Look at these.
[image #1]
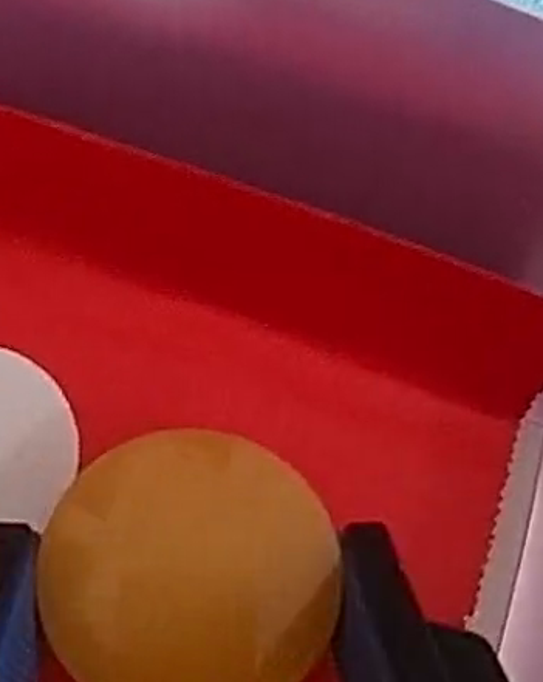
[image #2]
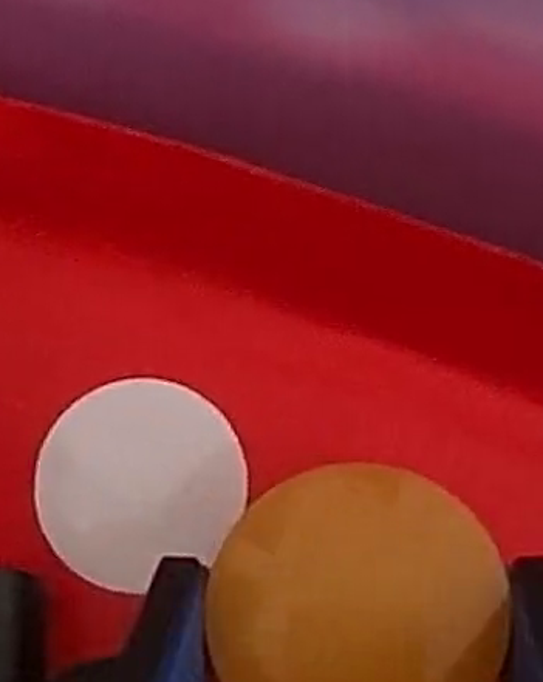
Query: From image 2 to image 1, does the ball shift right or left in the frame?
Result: Left
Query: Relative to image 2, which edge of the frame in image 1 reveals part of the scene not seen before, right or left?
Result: Right
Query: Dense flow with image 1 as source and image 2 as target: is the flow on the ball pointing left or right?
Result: Right
